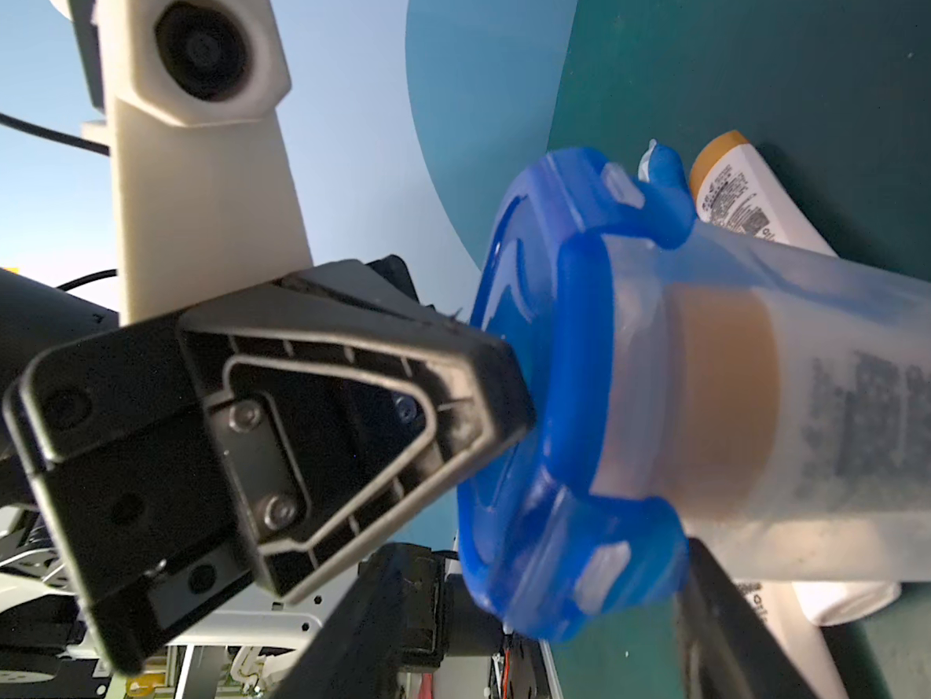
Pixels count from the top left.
How far is the capped jar at pixel (833, 546) laterally from where the fingertips are in mm? Roughly is fine.

right 61

How far do I shift left or right to line up with the blue lid at pixel (588, 343) in mm? Roughly is fine.

right 9

how far ahead of the gripper tips is the capped jar at pixel (833, 546) along its axis
Answer in mm. Roughly is fine. Number only.

11

